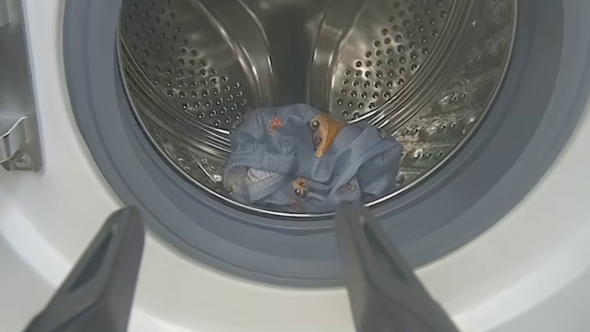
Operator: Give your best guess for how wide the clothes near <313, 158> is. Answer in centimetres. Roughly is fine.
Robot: 9 cm
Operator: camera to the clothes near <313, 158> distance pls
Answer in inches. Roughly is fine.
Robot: 17 in
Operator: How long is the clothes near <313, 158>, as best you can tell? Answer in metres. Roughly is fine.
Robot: 0.15 m
